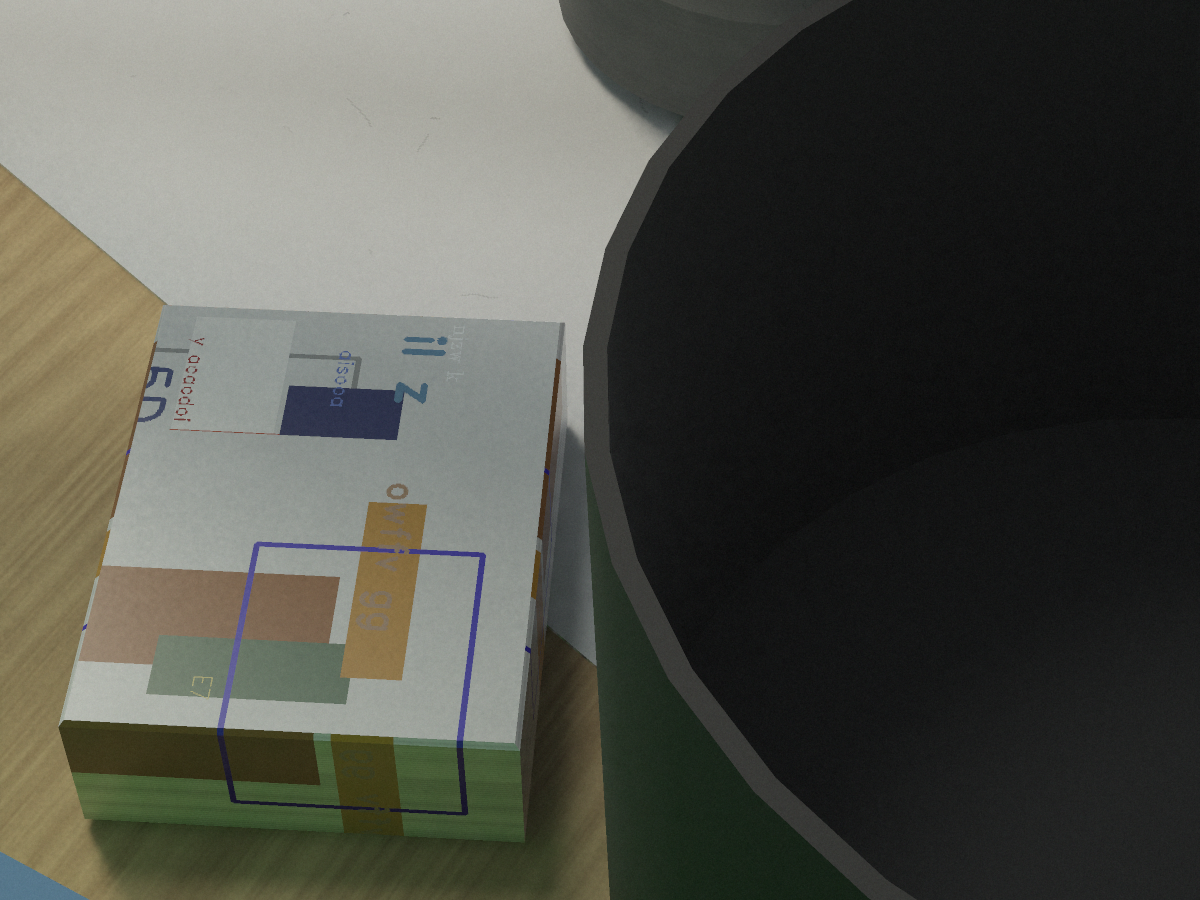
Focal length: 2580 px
How far from the spot at pixel 452,511 is the box seen at 326,577 (inches)?
0.9 inches.
Can you estimate how far the spot at pixel 228,433 is from the spot at pixel 953,268 (inches)?
4.8 inches.
please estimate depth for the box seen at 326,577
[inches]
16.1 inches.
